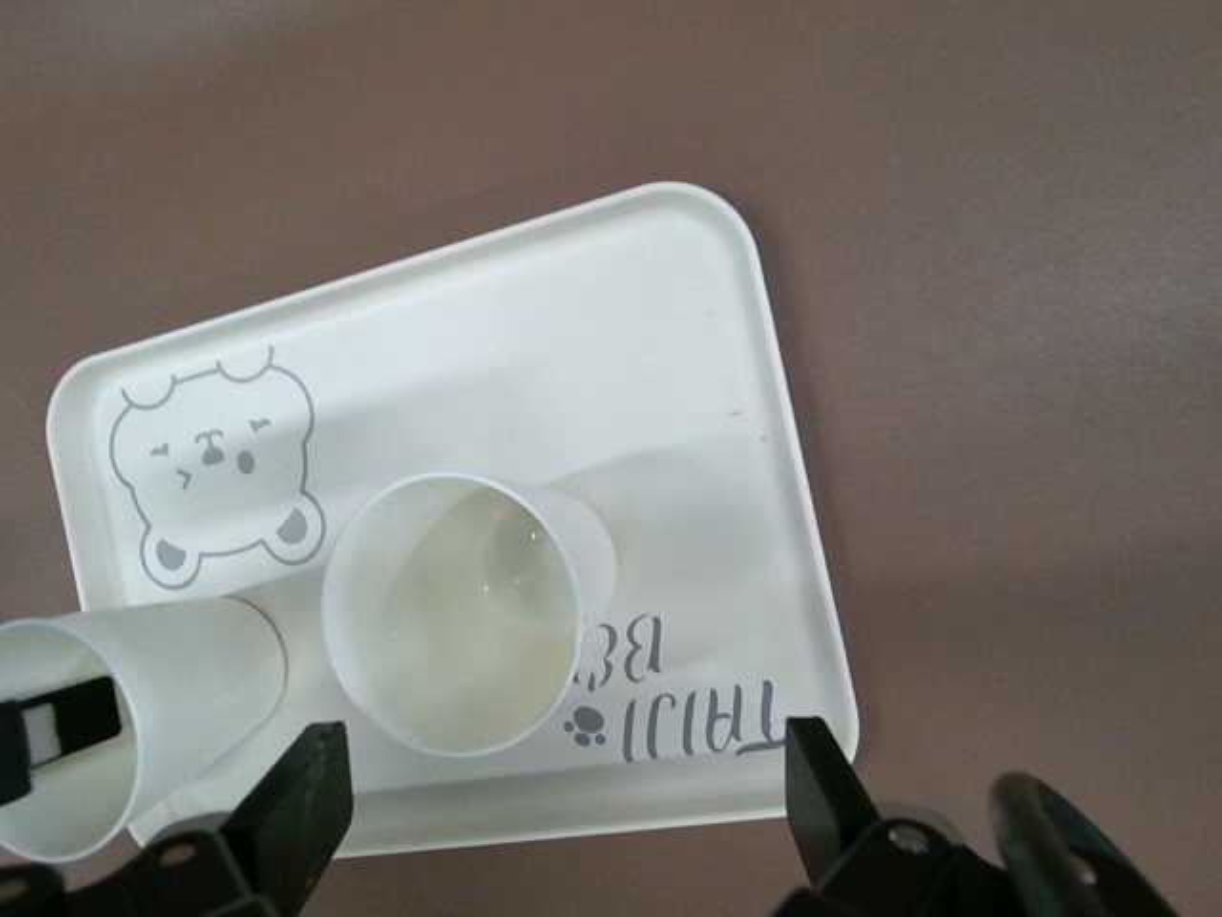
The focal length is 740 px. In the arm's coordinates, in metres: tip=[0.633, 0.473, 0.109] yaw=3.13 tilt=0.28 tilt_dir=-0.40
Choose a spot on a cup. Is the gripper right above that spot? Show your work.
Cup: at (468, 612)
Going straight down, the gripper lands at: (656, 624)
Error right in the image ≈ -0.063 m
Error up in the image ≈ 0.006 m
Image right, in the arm's axes = (cos(yaw), sin(yaw)) = (cos(3.13), sin(3.13)) = (-1.000, 0.012)
Image up, in the arm's axes = (-sin(yaw), cos(yaw)) = (-0.012, -1.000)
Move = error right · image right + error up · image up = -0.063 · (-1.000, 0.012) + 0.006 · (-0.012, -1.000) = (0.063, -0.007) m
Target = tip + move = (0.633, 0.473) + (0.063, -0.007) = (0.696, 0.466) m
Length of the move = √(0.063² + (-0.007)²) = 0.063 m
Lined up (within 0.02 m)? 0.063 ≥ 0.02, so no
